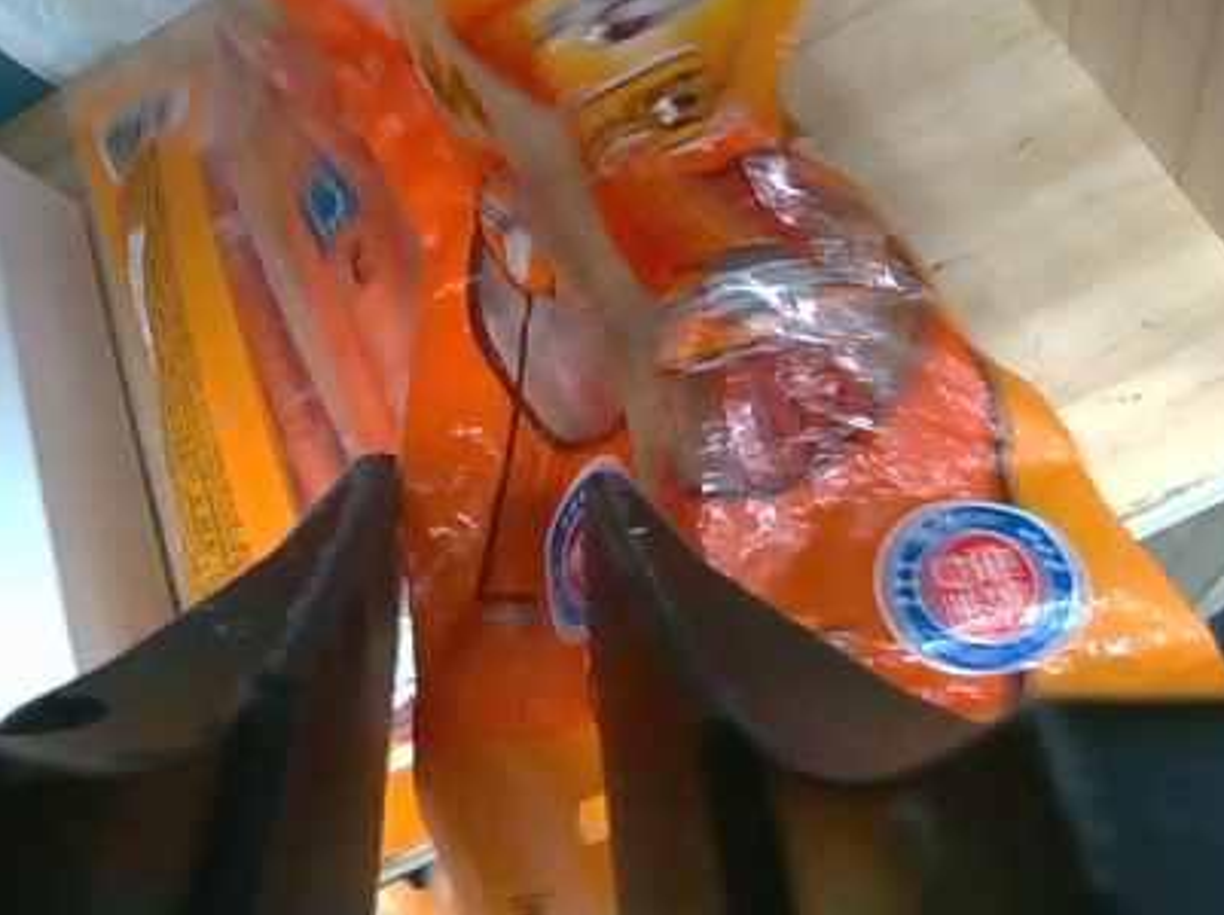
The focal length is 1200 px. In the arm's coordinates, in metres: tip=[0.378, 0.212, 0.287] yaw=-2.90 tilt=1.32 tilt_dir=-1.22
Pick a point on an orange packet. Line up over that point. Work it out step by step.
Orange packet: pixel (499, 367)
Spot straight below the gripper: (480, 501)
Gap right in the picture ≈ 0.007 m
Gap up in the picture ≈ 0.014 m
Picture right, in the arm's axes = (cos(yaw), sin(yaw)) = (cos(-2.90), sin(-2.90)) = (-0.971, -0.239)
Picture up, in the arm's axes = (-sin(yaw), cos(yaw)) = (0.239, -0.971)
Move = gap right × picture right + gap up × picture up = 0.007 × (-0.971, -0.239) + 0.014 × (0.239, -0.971) = (-0.003, -0.015) m
Goal = tip + move = (0.378, 0.212) + (-0.003, -0.015) = (0.375, 0.197) m
Distance to move = √((-0.003)² + (-0.015)²) = 0.015 m
Lined up to begin with (within 0.02 m)? 0.015 < 0.02, so yes
